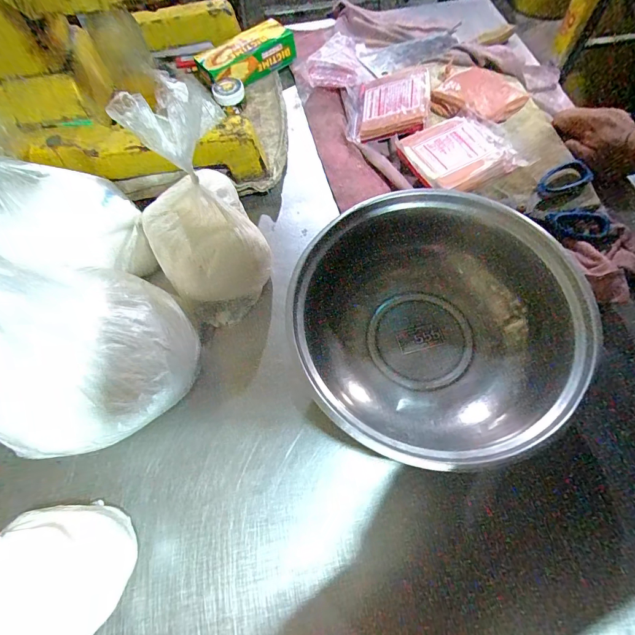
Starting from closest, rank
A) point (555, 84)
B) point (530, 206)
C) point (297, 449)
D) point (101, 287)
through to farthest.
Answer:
point (101, 287)
point (297, 449)
point (530, 206)
point (555, 84)

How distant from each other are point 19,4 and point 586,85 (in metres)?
1.68

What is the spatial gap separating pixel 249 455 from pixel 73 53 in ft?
1.84

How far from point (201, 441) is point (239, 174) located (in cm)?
35.9

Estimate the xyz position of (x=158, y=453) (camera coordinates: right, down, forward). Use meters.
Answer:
(-0.166, 0.142, 0.384)

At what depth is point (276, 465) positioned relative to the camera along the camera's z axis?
37.2cm

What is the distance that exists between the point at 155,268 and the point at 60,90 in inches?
11.13

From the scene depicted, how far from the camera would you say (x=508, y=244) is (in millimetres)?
414

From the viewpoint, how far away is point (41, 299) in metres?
0.28

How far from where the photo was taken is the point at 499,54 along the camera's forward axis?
587mm

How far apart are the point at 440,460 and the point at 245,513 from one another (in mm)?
193

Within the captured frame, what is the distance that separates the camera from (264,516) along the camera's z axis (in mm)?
354

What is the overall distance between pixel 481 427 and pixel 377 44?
26.58 inches

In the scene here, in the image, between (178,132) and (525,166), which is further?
(525,166)

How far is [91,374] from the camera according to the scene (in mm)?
288

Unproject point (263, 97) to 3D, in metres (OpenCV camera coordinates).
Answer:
(-0.089, -0.364, 0.612)

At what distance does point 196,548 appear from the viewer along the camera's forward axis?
1.135 feet

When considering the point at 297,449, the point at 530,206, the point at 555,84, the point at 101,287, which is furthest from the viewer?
the point at 555,84

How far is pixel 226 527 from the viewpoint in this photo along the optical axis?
351mm

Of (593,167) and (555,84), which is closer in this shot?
(593,167)

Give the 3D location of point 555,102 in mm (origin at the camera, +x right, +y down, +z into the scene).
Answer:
(382, -345, 591)

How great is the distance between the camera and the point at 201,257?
15.41 inches
